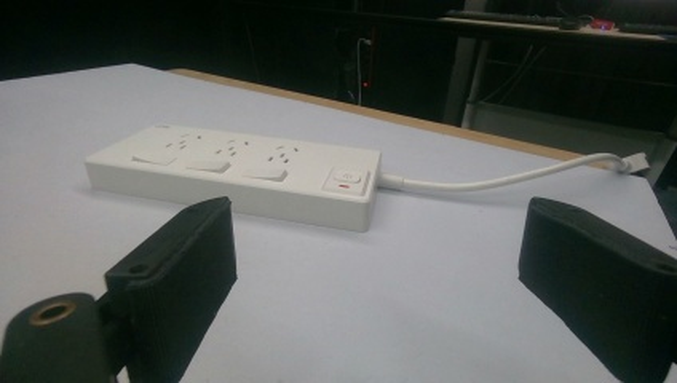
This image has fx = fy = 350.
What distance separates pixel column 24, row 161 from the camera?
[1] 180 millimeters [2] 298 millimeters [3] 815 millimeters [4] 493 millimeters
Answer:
2
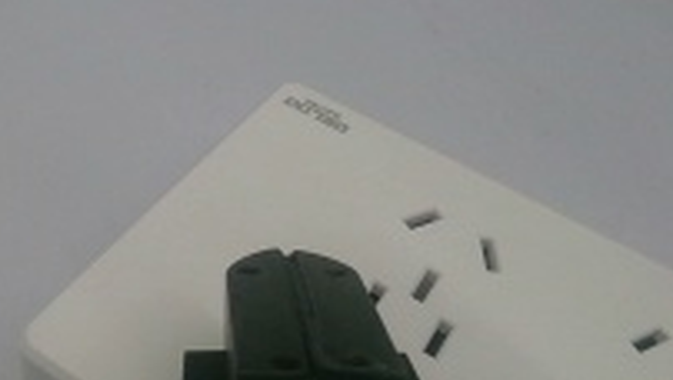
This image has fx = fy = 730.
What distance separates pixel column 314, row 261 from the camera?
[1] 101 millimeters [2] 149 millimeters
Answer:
1
